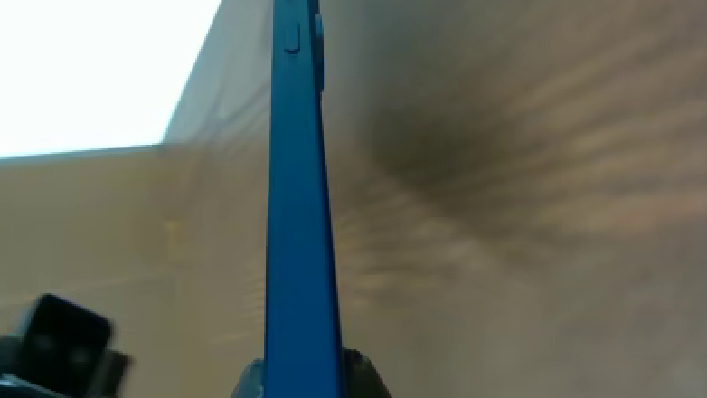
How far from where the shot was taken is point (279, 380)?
0.070 metres

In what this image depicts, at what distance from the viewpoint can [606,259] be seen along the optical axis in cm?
25.1

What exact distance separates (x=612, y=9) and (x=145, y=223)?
83.9 cm

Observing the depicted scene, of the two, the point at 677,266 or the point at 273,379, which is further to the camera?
the point at 677,266

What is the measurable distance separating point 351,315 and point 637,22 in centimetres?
29.3

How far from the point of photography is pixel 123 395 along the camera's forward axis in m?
0.857

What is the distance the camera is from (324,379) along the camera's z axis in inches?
2.77

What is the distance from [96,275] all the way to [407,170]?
694 mm

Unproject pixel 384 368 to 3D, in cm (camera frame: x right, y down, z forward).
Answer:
(2.0, 11.9, 41.8)

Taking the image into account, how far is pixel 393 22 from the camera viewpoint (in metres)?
0.355

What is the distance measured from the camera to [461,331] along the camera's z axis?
1.112 ft

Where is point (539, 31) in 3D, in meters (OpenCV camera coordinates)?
(0.080, -0.073, 0.265)

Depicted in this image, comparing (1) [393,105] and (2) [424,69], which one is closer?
(2) [424,69]

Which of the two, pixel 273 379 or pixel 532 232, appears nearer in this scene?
pixel 273 379

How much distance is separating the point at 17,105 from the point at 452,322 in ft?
2.138

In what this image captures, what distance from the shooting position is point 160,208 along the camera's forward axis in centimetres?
95.5

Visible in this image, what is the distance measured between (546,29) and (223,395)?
0.703 metres

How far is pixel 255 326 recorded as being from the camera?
0.645 metres

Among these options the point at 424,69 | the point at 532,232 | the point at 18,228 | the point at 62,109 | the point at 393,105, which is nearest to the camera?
the point at 532,232

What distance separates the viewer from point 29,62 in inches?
24.82

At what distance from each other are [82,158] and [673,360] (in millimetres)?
895

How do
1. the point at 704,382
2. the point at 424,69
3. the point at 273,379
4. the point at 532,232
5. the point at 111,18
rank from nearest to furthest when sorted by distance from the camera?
the point at 273,379 → the point at 704,382 → the point at 532,232 → the point at 424,69 → the point at 111,18

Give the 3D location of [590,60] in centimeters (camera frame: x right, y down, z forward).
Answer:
(9.4, -5.5, 24.5)
